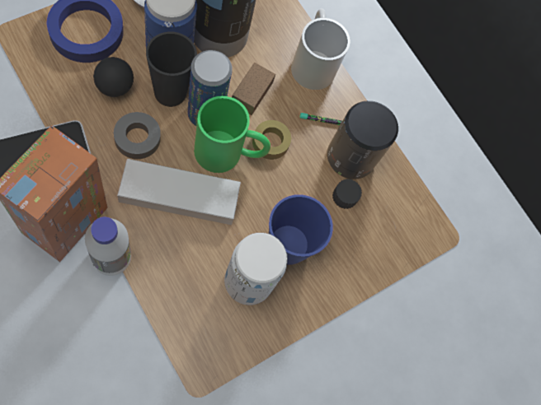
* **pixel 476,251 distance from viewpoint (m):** 0.976
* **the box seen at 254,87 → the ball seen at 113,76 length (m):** 0.203
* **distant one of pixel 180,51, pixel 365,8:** pixel 365,8
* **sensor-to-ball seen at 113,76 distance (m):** 0.922
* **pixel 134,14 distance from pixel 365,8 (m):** 0.372
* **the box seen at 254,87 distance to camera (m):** 0.980
